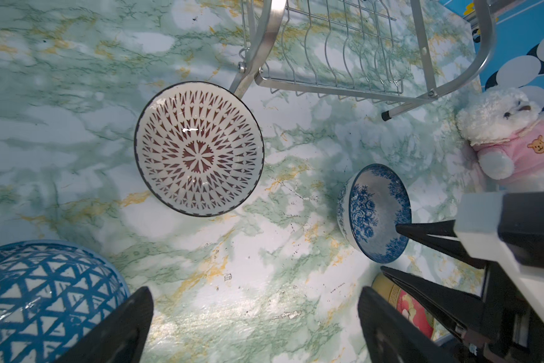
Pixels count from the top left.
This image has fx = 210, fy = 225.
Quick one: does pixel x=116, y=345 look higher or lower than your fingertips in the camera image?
lower
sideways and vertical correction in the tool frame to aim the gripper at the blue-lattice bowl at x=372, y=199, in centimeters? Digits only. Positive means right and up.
19.0, -9.0
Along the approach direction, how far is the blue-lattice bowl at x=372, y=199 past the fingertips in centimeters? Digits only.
22.0
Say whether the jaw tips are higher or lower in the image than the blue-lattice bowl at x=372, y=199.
lower
